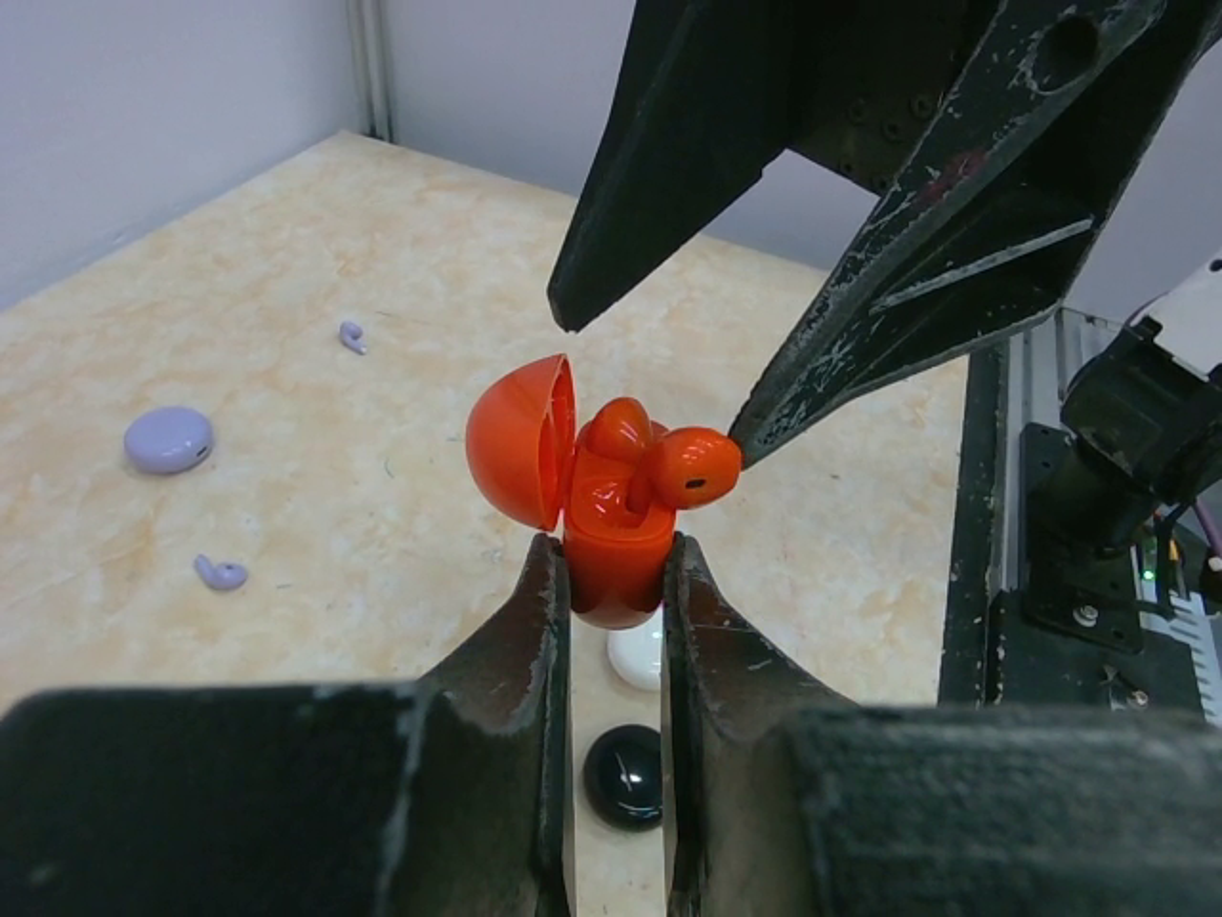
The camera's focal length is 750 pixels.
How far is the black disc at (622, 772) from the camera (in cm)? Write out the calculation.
Physical span ≈ 4.5 cm
Edge pixels: (622, 726), (622, 828)
Span in the image = 828 - 726 = 102 px
Depth = focal length * physical span / span in the image = 750 * 4.5 / 102 = 33.1 cm
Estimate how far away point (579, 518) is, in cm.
12.9
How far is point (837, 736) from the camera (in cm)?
3.3
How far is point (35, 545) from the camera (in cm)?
41.7
